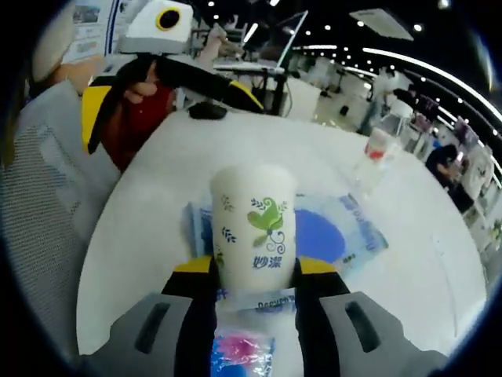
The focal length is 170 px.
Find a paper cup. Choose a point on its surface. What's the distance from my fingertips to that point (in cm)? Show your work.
Where the fingertips would meet: pixel (268, 253), depth: about 12.8 cm
Paper cup: pixel (253, 196), depth: about 9.4 cm
Forward = object depth - fingertip depth = 9.4 - 12.8 = -3.4 cm
Right of the fingertips: about -1.2 cm
Down from the fingertips: about -4.9 cm
Straight-line distance = sqrt(forward^2 + right^2 + down^2) = sqrt((-3.4)^2 + (-1.2)^2 + (-4.9)^2) = 6.1 cm
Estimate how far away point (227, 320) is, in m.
0.100
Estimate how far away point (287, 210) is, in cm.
9.9
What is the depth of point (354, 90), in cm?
315.8
